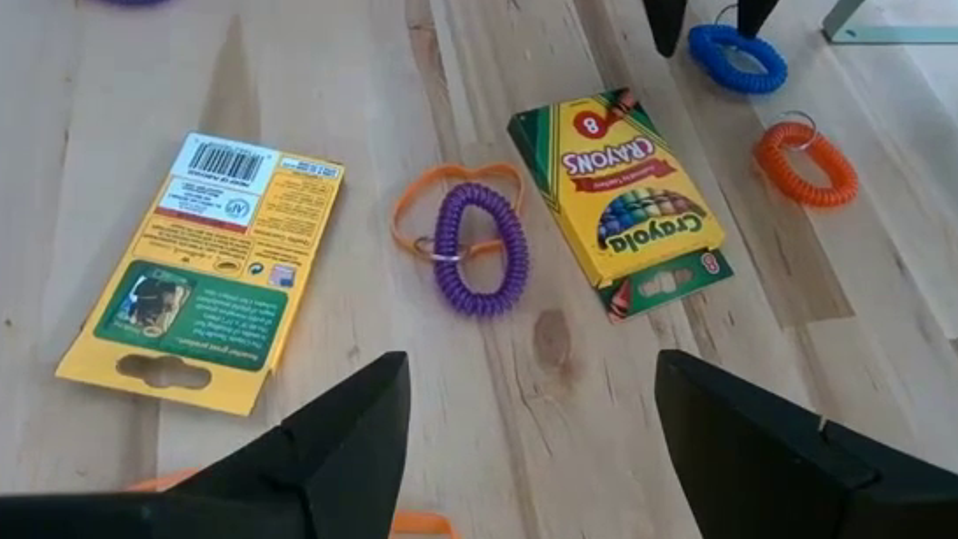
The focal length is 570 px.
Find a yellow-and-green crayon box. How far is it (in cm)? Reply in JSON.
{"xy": [637, 222], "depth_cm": 26.5}
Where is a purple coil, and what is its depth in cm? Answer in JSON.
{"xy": [472, 302], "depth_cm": 23.7}
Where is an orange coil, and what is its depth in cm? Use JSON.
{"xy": [788, 134], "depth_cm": 31.1}
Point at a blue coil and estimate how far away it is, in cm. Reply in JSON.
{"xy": [714, 37], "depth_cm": 33.7}
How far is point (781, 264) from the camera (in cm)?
28.0
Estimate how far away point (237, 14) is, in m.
0.298
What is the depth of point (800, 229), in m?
0.291
